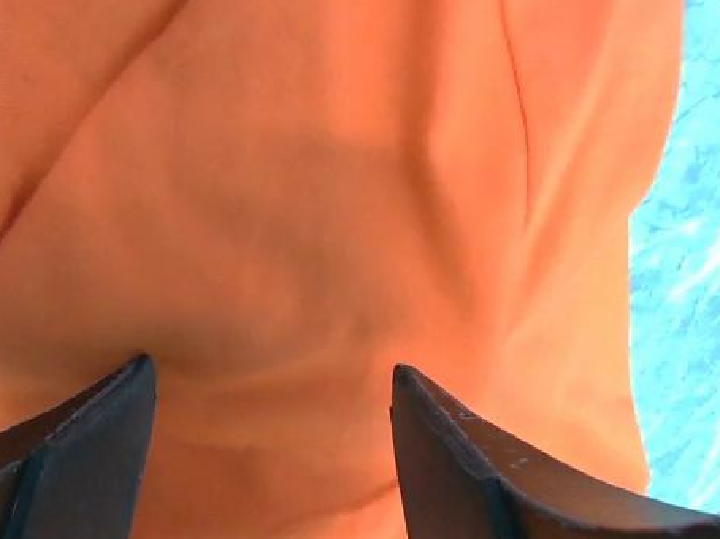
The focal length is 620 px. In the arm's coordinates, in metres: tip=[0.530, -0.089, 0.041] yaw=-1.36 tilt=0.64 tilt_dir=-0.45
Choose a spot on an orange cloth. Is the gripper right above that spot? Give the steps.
Orange cloth: pixel (289, 156)
Spot straight below the gripper: (260, 362)
Offset right in the image ~ 0.009 m
Offset up in the image ~ 0.050 m
Image right, in the arm's axes = (cos(yaw), sin(yaw)) = (cos(-1.36), sin(-1.36)) = (0.209, -0.978)
Image up, in the arm's axes = (-sin(yaw), cos(yaw)) = (0.978, 0.209)
Move = offset right * image right + offset up * image up = 0.009 * (0.209, -0.978) + 0.050 * (0.978, 0.209) = (0.051, 0.002) m
Target = tip + move = (0.530, -0.089) + (0.051, 0.002) = (0.581, -0.087) m
Length of the move = sqrt(0.051**2 + 0.002**2) = 0.051 m
Lined up (within 0.02 m)? 0.051 >= 0.02, so no
